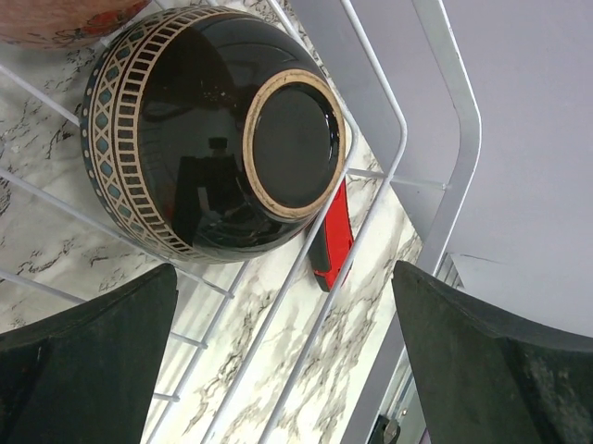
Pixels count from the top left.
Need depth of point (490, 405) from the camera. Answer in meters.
0.075 meters
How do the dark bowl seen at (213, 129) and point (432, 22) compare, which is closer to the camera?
the dark bowl seen at (213, 129)
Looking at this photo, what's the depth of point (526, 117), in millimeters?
240 millimeters
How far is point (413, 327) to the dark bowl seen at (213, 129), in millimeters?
92 millimeters
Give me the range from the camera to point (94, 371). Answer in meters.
0.089 meters
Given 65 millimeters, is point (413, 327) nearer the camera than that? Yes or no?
no
